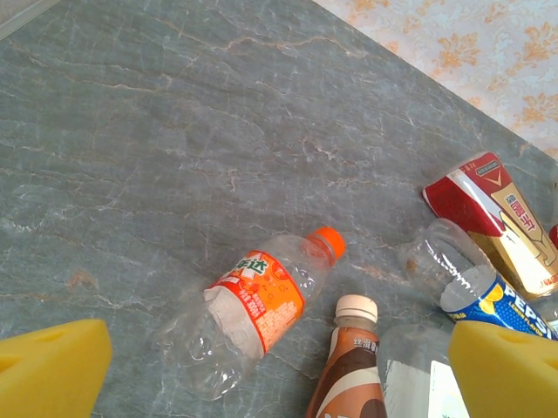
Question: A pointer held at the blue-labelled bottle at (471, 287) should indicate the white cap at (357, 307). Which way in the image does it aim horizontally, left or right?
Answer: left

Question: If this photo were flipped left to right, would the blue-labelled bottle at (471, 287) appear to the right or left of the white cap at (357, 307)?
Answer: left

